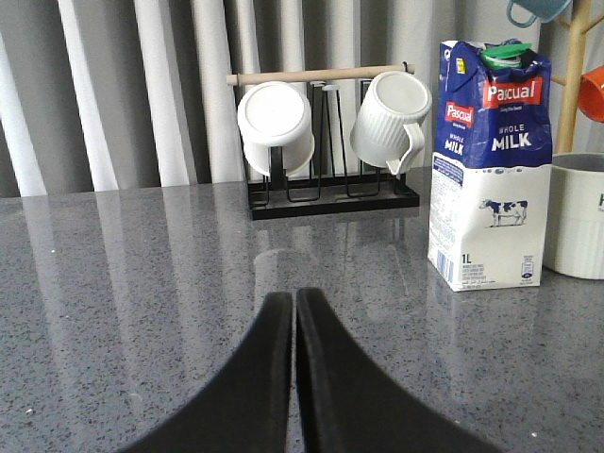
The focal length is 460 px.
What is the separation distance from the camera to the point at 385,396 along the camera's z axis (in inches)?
2.73

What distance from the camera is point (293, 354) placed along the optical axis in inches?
7.41

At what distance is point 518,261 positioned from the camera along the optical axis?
37.9 centimetres

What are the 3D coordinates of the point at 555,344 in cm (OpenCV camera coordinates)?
(17.2, 9.5, 31.7)

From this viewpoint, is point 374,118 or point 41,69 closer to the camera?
point 374,118

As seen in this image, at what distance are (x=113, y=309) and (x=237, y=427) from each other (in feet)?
1.211

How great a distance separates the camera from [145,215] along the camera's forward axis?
24.28 inches

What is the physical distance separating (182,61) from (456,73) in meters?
0.473

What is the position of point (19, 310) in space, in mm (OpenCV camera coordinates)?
(-244, 90, 402)

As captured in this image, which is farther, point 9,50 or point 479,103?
point 9,50

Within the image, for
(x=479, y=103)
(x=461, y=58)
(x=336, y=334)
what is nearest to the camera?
(x=336, y=334)

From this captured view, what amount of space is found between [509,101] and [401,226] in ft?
0.736

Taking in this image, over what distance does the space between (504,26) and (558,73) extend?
0.123 m

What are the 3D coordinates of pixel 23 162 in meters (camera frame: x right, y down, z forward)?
(-0.427, -0.066, 0.713)

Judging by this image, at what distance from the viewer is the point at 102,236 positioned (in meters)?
0.555

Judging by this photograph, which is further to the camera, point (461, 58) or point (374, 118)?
point (374, 118)

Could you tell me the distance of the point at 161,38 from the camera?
68.1cm

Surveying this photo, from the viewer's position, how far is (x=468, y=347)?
0.319 m

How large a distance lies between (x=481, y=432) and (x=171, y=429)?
238 mm

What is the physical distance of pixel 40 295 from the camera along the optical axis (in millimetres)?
423

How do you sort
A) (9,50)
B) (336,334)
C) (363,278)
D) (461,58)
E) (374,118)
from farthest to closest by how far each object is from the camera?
(9,50)
(374,118)
(363,278)
(461,58)
(336,334)

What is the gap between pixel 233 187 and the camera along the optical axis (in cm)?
72.2

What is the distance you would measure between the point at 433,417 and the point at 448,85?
36.2 centimetres
